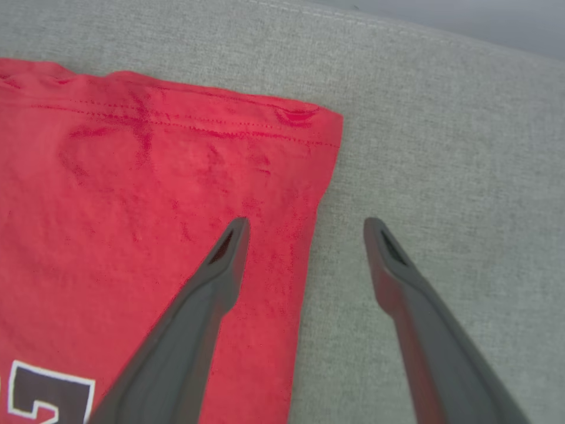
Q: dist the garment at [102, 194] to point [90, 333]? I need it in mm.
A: ~73 mm
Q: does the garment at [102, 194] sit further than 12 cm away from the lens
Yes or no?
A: yes
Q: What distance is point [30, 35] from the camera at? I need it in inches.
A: ~6.3 in
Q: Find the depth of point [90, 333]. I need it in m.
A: ~0.155 m
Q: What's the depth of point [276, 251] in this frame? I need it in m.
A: ~0.157 m
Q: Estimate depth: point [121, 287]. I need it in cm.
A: ~15.5 cm
